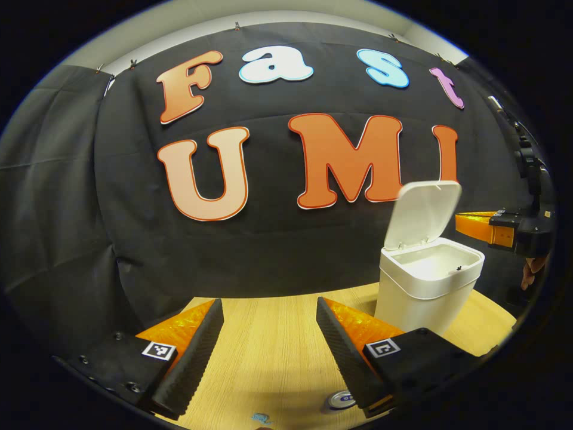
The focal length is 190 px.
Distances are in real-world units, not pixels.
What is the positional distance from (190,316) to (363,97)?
680 mm

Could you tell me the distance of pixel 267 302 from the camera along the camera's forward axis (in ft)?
1.949

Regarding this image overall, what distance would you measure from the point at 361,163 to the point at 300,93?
295mm

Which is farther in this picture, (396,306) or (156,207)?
(156,207)

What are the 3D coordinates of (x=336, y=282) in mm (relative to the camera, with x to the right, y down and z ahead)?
(173, 256, 597)

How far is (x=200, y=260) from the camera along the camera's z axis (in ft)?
1.885

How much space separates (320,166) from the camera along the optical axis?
50.5 cm

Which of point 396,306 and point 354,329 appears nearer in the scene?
point 354,329

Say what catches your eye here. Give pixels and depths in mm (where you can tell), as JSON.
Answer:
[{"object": "white desktop bin", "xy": [424, 298]}, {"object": "pop can", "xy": [341, 399]}, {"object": "wooden table", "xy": [274, 352], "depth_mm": 360}, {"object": "small blue crumpled paper", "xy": [261, 417]}]

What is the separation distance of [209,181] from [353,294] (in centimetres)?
60.9

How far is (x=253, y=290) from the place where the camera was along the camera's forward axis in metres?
0.600

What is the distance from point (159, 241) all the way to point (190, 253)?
5.22 inches

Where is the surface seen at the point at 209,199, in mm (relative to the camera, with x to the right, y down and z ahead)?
(-230, -53, 535)

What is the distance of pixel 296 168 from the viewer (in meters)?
0.521

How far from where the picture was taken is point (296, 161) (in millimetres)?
516

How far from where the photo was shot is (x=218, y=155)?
0.511 m

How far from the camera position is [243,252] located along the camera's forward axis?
0.573 metres

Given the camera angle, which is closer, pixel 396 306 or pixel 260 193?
pixel 396 306
